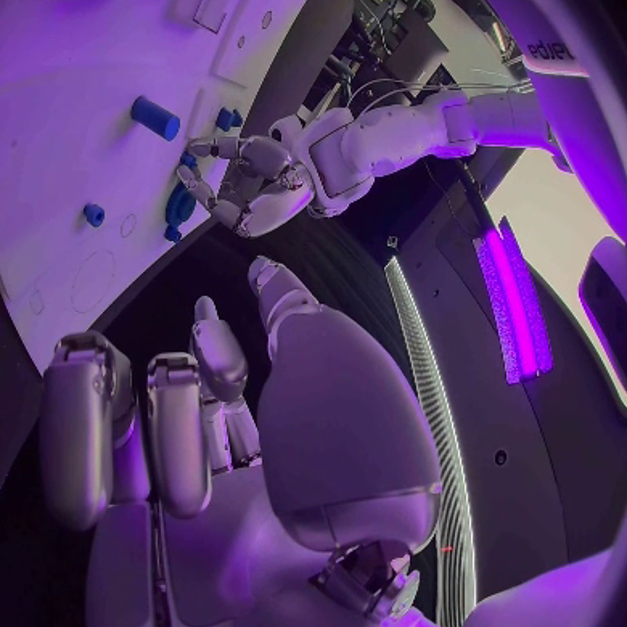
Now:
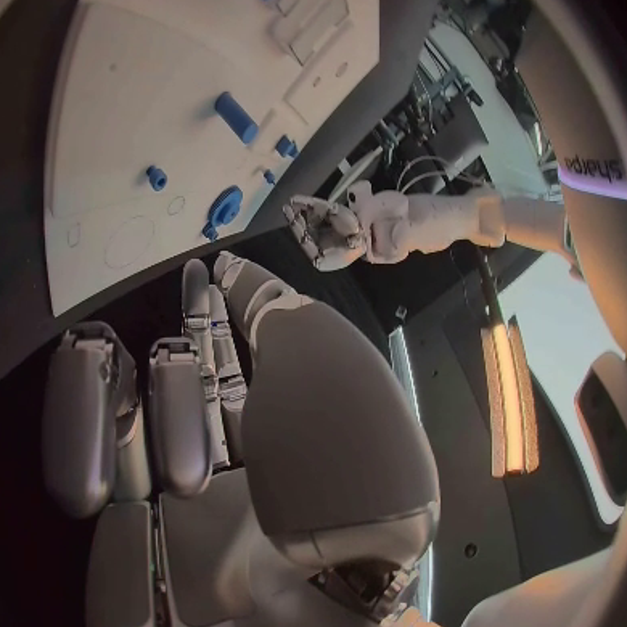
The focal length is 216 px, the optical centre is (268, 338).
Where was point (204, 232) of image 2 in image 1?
[167, 236]
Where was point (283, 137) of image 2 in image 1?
[222, 111]
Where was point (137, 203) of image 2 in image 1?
[86, 244]
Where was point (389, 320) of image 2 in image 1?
[383, 253]
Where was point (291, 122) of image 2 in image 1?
[226, 93]
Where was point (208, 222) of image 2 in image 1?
[167, 226]
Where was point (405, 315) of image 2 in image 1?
[397, 243]
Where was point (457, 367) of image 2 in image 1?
[457, 281]
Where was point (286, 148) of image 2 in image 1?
[228, 121]
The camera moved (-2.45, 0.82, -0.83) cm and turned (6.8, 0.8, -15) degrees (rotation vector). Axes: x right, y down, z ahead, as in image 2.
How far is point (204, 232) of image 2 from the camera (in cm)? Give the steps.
Same point in image 1: (167, 236)
Lens distortion: too large to triangulate
Estimated depth: about 30.9 cm
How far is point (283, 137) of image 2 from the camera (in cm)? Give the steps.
Same point in image 1: (222, 111)
Lens distortion: too large to triangulate
Estimated depth: about 24.9 cm
